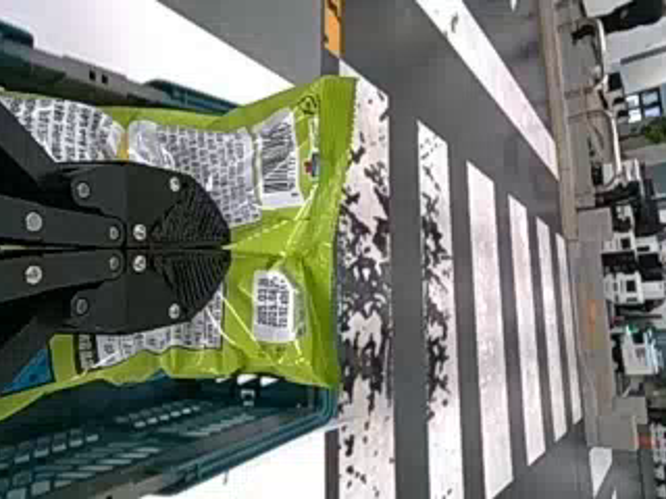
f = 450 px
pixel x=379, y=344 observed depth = 1.992 m
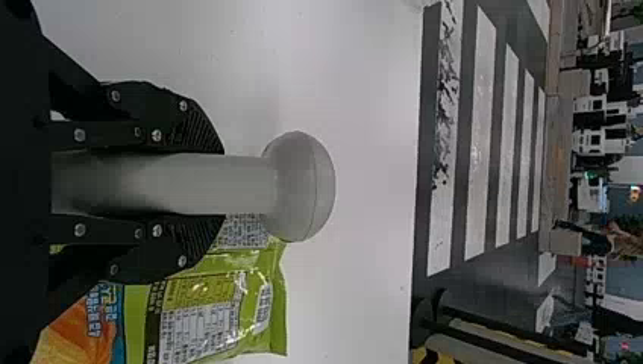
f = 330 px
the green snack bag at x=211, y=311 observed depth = 0.227 m
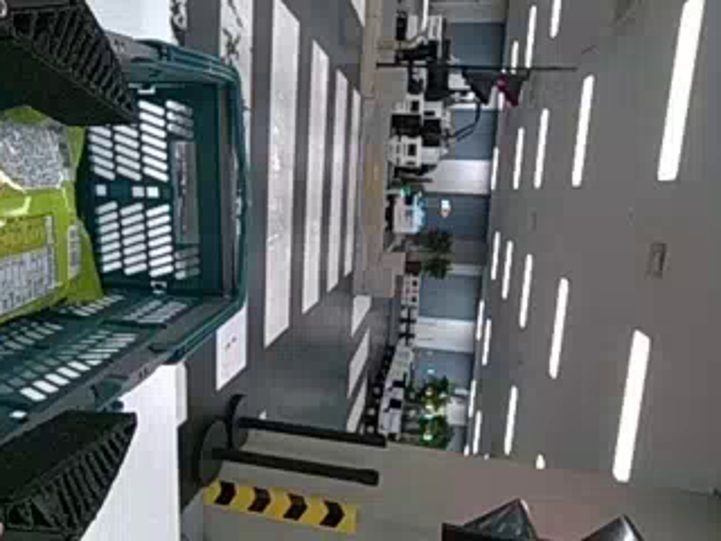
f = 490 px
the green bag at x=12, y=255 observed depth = 0.287 m
